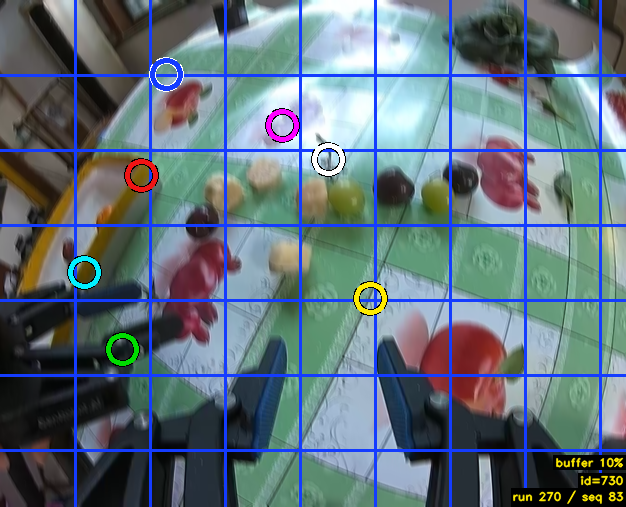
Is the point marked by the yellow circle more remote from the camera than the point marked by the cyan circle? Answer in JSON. {"estimate": false}
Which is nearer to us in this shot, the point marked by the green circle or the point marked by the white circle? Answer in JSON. {"estimate": "point marked by the green circle"}
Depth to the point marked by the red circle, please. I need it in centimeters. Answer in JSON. {"estimate_cm": 25.1}
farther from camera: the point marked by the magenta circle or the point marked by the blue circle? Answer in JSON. {"estimate": "point marked by the blue circle"}
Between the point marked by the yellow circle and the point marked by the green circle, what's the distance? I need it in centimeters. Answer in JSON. {"estimate_cm": 15.0}
